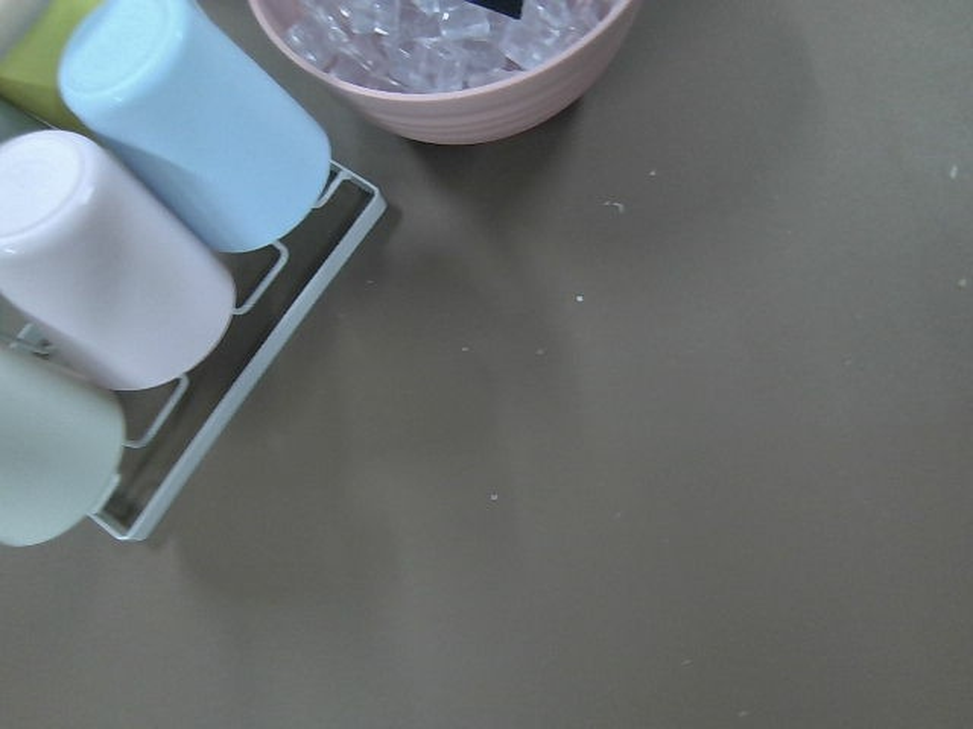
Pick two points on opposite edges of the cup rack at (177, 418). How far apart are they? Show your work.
Actual size ≈ 22.6 cm
Edges: (93, 520), (347, 169)
Apparent size = √((347 - 93)² + (520 - 169)²) = 433 px
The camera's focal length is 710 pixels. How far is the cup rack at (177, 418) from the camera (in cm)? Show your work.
Depth = focal length × actual size / apparent size = 710 × 22.6 / 433 = 37.1 cm
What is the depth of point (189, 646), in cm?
34.6
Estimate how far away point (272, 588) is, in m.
0.346
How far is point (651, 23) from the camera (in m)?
0.392
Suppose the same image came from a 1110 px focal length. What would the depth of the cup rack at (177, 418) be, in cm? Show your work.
Depth = focal length × actual size / apparent size = 1110 × 22.6 / 433 = 57.9 cm
